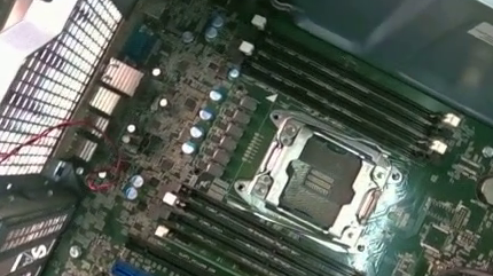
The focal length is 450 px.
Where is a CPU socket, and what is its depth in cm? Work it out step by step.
Location: (321, 178)
Edges: (264, 157), (375, 204)
Size in pixels = √((375 - 264)² + (204 - 157)²) = 121 px
Physical size ≈ 8.5 cm
Distance = focal length × physical size / size in pixels = 450 × 8.5 / 121 = 31.6 cm
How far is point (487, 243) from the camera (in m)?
0.32
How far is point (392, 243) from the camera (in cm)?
32.0
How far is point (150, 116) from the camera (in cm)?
32.3
